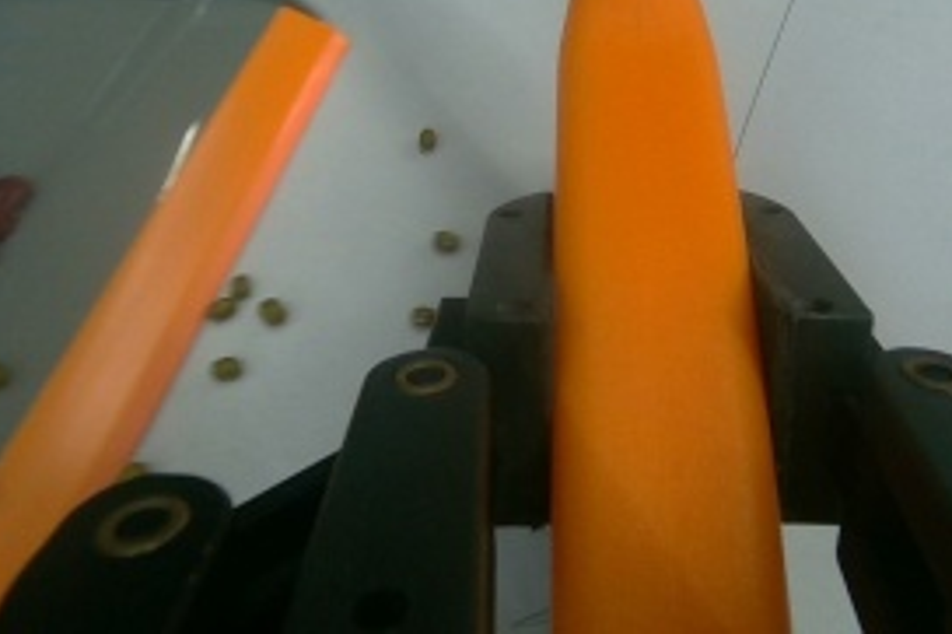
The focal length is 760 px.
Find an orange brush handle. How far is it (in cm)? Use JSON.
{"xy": [666, 565], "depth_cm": 6.9}
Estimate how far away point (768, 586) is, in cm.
6.9
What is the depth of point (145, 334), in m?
0.14
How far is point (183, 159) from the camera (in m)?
0.16
